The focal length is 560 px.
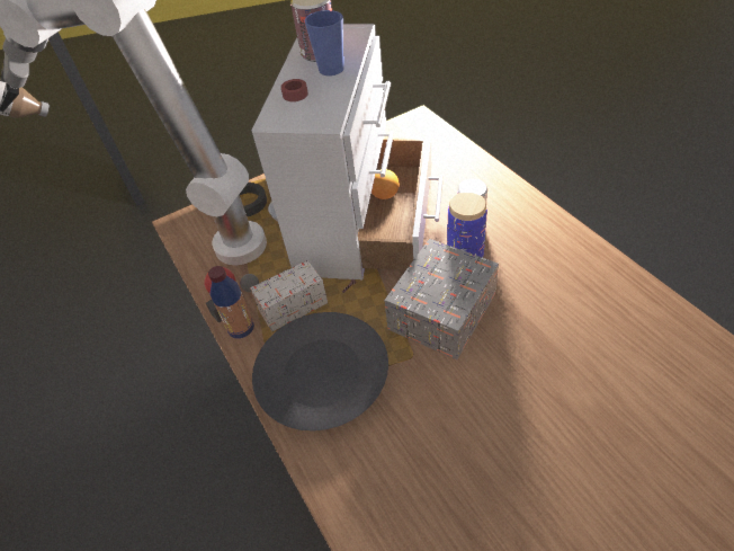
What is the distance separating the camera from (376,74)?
1206 mm

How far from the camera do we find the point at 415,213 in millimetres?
1182

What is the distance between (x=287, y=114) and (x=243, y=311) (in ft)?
1.27

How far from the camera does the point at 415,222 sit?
1.16 meters

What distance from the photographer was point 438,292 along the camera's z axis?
1066 mm

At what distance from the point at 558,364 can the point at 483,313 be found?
176 millimetres

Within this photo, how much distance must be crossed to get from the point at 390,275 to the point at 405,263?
53 millimetres

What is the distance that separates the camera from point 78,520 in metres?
1.76

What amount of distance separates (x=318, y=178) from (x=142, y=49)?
358 millimetres

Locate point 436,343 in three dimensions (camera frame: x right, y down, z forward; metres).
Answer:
(0.132, 0.128, 1.073)

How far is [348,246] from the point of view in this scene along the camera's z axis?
115.7 cm

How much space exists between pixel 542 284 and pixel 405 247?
0.30m

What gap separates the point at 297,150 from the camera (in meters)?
0.99

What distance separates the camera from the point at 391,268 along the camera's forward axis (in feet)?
4.02

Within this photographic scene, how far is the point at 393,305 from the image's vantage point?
106.4 centimetres

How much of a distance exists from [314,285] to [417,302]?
218mm

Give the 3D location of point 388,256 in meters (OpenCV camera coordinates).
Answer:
(0.047, -0.041, 1.195)

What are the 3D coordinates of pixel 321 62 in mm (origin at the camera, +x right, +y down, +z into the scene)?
(-85, -401, 1061)
